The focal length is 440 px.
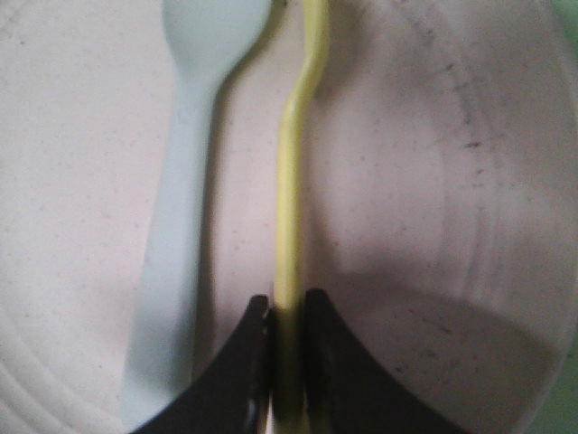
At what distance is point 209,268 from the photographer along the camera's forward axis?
0.406ft

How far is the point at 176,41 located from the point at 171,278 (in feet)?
0.216

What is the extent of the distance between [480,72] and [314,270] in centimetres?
6.9

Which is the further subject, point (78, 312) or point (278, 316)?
point (78, 312)

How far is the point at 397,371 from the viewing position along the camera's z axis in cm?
12.1

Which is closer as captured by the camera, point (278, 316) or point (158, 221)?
point (278, 316)

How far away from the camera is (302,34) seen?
0.393ft

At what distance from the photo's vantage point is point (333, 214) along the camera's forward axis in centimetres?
12.2

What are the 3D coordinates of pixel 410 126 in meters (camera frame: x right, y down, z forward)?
(0.033, -0.021, 0.119)

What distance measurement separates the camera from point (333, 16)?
0.396ft

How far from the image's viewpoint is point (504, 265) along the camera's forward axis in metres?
0.118

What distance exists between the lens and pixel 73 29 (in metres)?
0.129

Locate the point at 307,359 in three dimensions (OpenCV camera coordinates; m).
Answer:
(0.004, 0.028, 0.082)

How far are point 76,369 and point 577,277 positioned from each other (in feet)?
0.462

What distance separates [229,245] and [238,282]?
1.1 cm

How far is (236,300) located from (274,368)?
4.7 cm

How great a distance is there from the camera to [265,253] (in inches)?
4.88

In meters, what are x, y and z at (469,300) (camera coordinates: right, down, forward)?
(0.049, 0.025, 0.119)

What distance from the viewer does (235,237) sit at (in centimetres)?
12.3

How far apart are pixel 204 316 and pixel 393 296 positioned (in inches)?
2.07

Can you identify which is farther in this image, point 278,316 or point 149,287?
point 149,287
